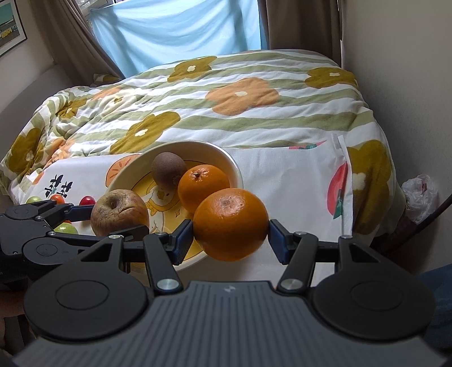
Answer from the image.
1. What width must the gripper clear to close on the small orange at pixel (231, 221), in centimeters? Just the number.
4.8
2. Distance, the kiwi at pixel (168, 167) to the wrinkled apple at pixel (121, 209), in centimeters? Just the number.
9.3
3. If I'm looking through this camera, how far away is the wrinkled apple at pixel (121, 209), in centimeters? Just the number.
19.8
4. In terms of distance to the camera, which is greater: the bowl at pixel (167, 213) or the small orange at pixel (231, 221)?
bowl
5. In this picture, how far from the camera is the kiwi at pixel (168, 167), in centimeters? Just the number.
27.2
